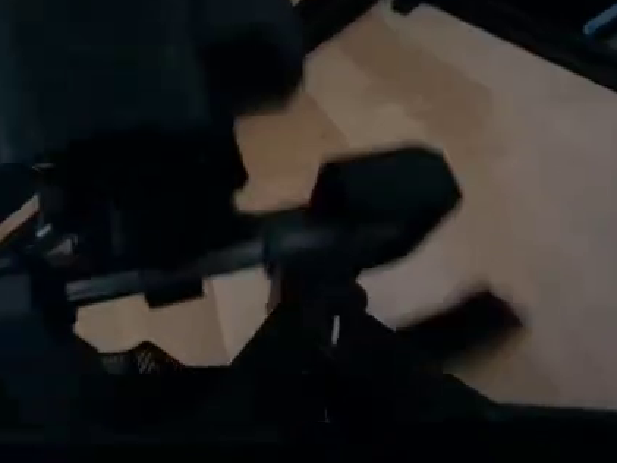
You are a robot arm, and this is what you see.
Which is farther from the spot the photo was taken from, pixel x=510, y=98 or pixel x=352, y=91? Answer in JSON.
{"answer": "pixel x=352, y=91"}
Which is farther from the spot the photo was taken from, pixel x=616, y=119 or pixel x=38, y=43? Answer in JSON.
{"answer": "pixel x=616, y=119"}
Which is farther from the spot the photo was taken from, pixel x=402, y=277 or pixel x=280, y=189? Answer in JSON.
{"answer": "pixel x=280, y=189"}
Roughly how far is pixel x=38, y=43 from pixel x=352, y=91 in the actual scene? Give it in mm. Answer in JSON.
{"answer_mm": 343}
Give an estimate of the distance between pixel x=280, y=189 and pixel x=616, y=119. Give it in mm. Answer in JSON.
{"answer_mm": 214}
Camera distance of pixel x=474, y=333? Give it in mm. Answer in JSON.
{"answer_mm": 223}
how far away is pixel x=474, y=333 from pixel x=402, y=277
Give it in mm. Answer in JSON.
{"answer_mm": 51}
